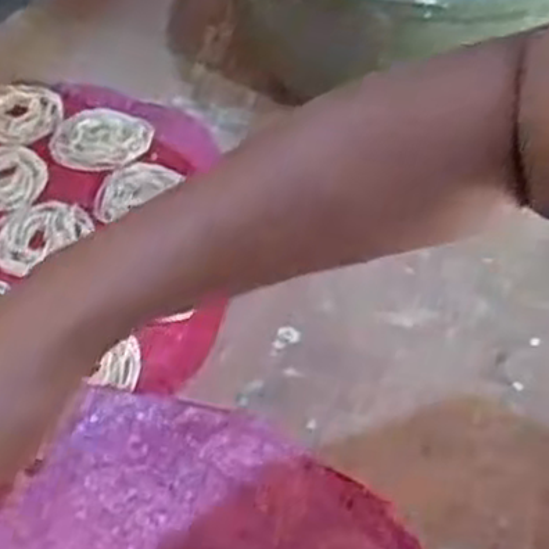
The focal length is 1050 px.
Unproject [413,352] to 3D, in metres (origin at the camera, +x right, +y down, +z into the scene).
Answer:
(0.088, 0.049, 0.674)

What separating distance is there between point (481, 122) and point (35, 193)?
0.44 m

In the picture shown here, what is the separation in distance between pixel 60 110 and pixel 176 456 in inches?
13.41

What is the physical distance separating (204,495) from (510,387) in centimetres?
19.9

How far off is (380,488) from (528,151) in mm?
249

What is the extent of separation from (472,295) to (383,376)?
89 mm

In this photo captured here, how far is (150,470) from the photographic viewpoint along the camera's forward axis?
0.61 meters

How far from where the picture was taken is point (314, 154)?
41.0 centimetres

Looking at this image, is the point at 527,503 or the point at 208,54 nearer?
the point at 527,503

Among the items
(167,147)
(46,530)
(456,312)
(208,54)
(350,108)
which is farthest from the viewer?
(208,54)

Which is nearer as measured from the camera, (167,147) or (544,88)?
(544,88)

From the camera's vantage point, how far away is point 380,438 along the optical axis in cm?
62.6

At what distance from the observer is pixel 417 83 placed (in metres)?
0.42

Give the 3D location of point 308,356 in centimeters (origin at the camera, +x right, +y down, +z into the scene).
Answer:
(2.1, 5.1, 67.3)

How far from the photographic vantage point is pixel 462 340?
681 millimetres

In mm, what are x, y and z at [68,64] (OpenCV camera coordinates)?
(-176, -179, 881)

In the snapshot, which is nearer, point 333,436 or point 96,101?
point 333,436

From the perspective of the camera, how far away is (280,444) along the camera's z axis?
61.6 cm

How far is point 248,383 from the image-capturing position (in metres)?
0.66

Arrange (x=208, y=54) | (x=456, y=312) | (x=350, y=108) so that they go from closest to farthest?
(x=350, y=108), (x=456, y=312), (x=208, y=54)

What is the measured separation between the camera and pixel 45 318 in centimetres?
38.6

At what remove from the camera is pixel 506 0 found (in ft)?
2.18

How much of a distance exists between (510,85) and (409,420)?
26.5 centimetres
